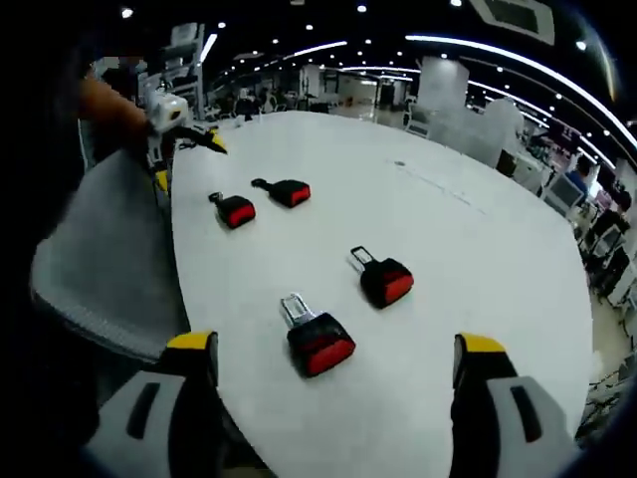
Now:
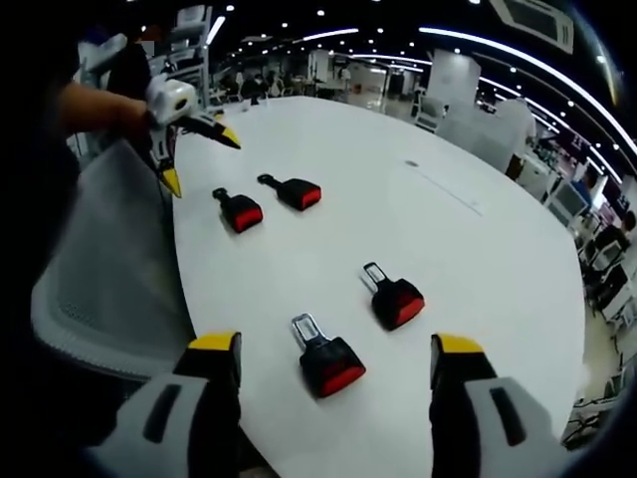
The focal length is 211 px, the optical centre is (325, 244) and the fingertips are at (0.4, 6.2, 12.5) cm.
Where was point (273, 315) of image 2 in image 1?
[262, 296]
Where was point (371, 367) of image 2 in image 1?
[361, 343]
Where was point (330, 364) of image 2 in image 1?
[318, 340]
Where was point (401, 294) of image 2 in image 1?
[388, 273]
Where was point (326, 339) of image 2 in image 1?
[314, 315]
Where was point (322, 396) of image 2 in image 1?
[311, 373]
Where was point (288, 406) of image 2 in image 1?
[274, 384]
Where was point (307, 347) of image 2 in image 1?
[294, 324]
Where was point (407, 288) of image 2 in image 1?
[395, 266]
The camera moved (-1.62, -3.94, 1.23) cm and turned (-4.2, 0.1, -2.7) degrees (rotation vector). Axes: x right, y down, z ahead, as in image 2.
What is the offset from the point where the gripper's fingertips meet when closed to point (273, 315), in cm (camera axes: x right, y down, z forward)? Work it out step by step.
Match in image 1: (262, 296)
Lens distortion: small
With the camera's turn undone = (262, 296) rotated by (4.2, -0.1, 2.7) degrees = (261, 277)
Parallax in y = 277 − 315 = -38 px
Pixels from centre = 277 − 244 = 33 px
Depth = (focal length × move down − pixels from centre × move ahead) ÷ parallax = (211 × (-3.94) − 33 × 1.23) ÷ (-38) = (-831.34 − 40.59) ÷ (-38) = -871.93 ÷ (-38) = 22.9 cm
Right of the camera ≈ -6.0 cm
Down from the camera ≈ 8.2 cm
Offset = (right, down, depth) − fingertips = (-6.0, 8.2, 22.9) − (0.4, 6.2, 12.5) = (-6.4, 2.0, 10.4) cm
If I closed now, would that point be between the fingertips? no
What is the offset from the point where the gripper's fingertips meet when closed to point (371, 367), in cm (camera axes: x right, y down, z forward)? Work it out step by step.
Match in image 1: (361, 343)
Lens distortion: too large to triangulate
Estimated depth ≈ 18.7 cm
Right of the camera ≈ 4.7 cm
Down from the camera ≈ 12.7 cm
Offset = (right, down, depth) − fingertips = (4.7, 12.7, 18.7) − (0.4, 6.2, 12.5) = (4.3, 6.5, 6.2) cm
If I closed now, would that point be between the fingertips? no
